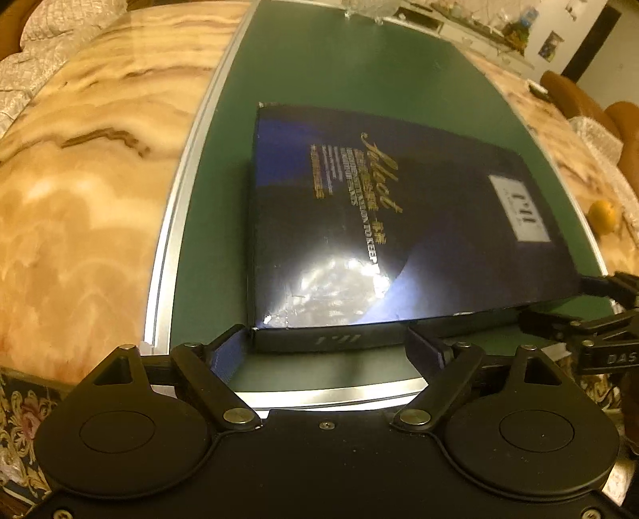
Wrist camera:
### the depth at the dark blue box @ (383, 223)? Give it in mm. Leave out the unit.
161

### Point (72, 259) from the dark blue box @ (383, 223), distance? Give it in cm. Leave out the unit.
23.2

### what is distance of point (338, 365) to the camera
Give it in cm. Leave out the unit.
17.8

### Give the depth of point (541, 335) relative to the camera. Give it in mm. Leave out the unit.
153

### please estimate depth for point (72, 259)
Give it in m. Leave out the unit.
0.172

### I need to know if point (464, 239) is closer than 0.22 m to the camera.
yes

